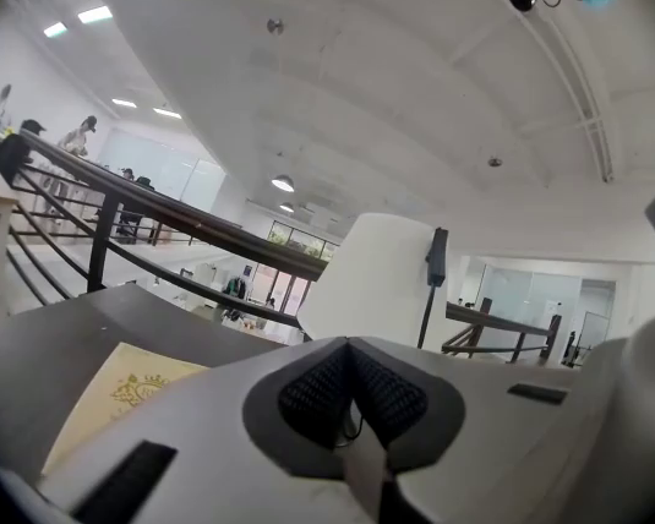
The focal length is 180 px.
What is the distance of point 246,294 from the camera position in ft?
21.444

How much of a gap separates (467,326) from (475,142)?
9.933ft

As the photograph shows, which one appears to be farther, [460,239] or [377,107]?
[460,239]

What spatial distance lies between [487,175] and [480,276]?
8.934 ft

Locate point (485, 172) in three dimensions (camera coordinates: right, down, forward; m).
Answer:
(2.836, -1.588, 2.441)

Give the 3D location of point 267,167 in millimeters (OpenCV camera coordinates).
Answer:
(-1752, -2704, 4801)

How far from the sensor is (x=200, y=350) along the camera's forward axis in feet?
1.042

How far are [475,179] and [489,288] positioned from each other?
294.8 cm

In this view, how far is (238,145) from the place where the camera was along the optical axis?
3.327m

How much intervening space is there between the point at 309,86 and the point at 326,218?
3873 millimetres

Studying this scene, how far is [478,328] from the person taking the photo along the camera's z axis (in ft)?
8.482

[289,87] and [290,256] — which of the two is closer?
[290,256]

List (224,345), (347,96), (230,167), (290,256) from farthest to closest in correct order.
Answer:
(230,167), (347,96), (290,256), (224,345)

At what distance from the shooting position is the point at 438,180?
10.741 ft

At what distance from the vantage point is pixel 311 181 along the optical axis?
4.928 m

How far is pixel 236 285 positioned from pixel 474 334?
23.077ft

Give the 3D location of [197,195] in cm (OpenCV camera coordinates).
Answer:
(-346.6, -171.2, 418.7)

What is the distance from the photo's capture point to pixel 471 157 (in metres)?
2.318

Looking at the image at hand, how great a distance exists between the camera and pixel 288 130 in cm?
328.9

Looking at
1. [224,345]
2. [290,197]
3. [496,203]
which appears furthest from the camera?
[290,197]

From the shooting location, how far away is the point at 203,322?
1.354 feet

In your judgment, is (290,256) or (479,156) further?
(479,156)

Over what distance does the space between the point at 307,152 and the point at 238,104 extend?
1802mm
